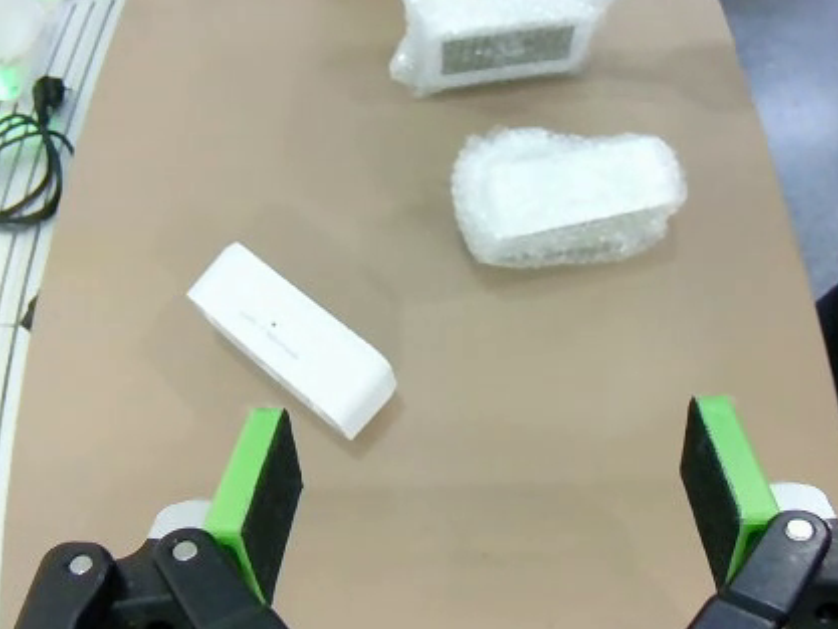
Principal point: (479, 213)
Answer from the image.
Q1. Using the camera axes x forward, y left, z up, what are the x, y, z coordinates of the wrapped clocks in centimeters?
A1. 55.5, -1.7, 14.3

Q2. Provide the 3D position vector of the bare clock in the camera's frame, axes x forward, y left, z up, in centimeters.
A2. 41.8, 11.1, -7.2

